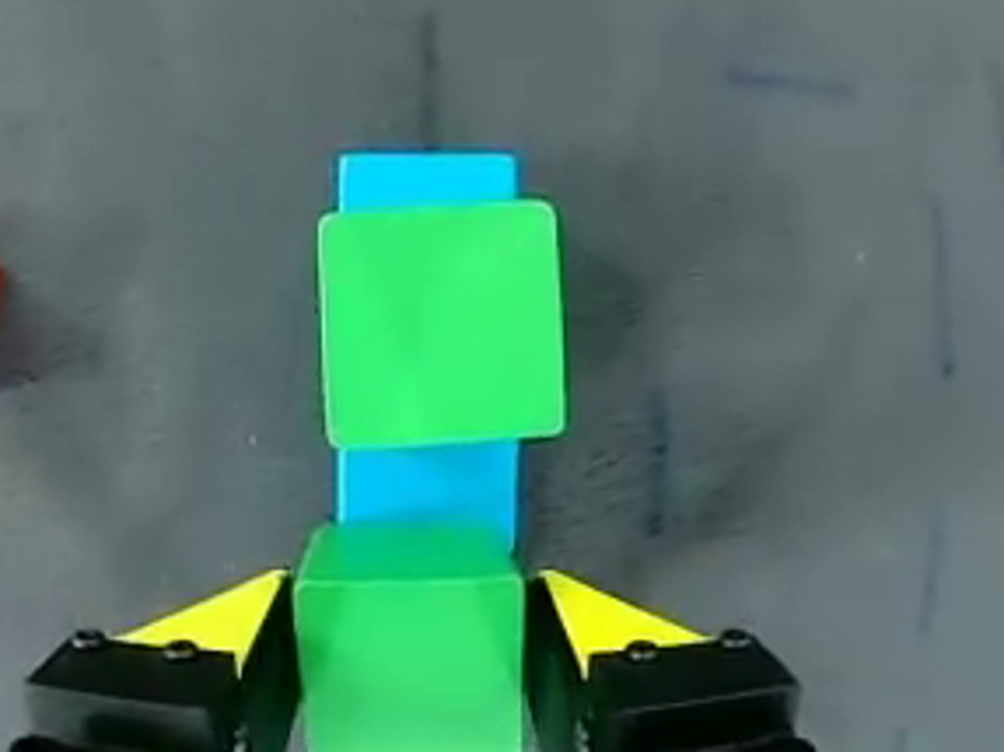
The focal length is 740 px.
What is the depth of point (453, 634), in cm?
8.9
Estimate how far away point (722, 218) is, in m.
0.152
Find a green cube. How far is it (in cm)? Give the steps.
Pixel: (442, 295)
Edges: (324, 332), (561, 317)
Span in the image = √((561 - 324)² + (332 - 317)²) = 237 px
True span ≈ 2.9 cm
Depth = focal length × true span / span in the image = 740 × 2.9 / 237 = 9.1 cm
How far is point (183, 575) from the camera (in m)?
0.145
